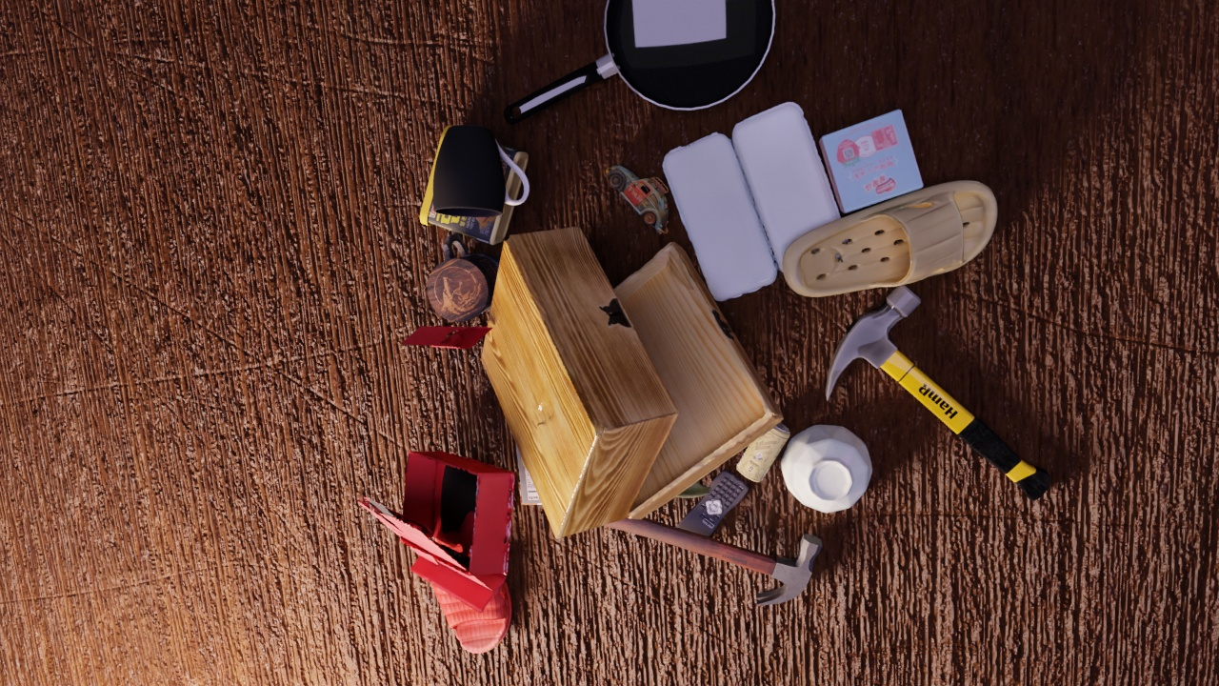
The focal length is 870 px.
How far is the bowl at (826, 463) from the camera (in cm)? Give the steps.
Edge pixels: (780, 468), (872, 468)
True span: about 11.8 cm
Span in the image = 872 - 780 = 92 px
Distance = focal length * true span / span in the image = 870 * 11.8 / 92 = 111.6 cm
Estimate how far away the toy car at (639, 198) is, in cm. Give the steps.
Edge pixels: (608, 169), (667, 231)
True span: about 10.8 cm
Span in the image = sqrt((667 - 608)^2 + (231 - 169)^2) = 86 px
Distance = focal length * true span / span in the image = 870 * 10.8 / 86 = 109.3 cm
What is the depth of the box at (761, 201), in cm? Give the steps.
Edge pixels: (709, 134), (768, 285)
True span: about 20.3 cm
Span in the image = sqrt((768 - 709)^2 + (285 - 134)^2) = 162 px
Distance = focal length * true span / span in the image = 870 * 20.3 / 162 = 109.0 cm
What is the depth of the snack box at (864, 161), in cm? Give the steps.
Edge pixels: (829, 175), (912, 147)
True span: about 10.5 cm
Span in the image = sqrt((912 - 829)^2 + (175 - 147)^2) = 88 px
Distance = focal length * true span / span in the image = 870 * 10.5 / 88 = 103.8 cm
